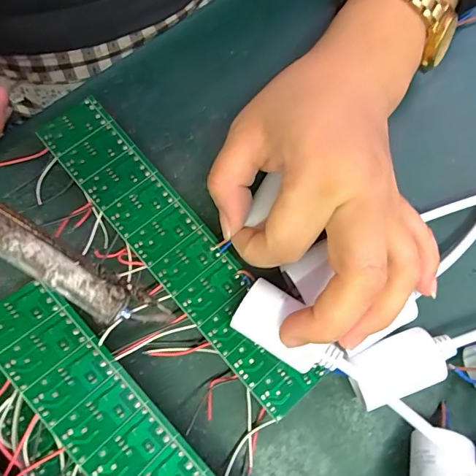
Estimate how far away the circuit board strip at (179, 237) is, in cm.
22.7
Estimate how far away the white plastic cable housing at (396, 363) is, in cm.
20.9
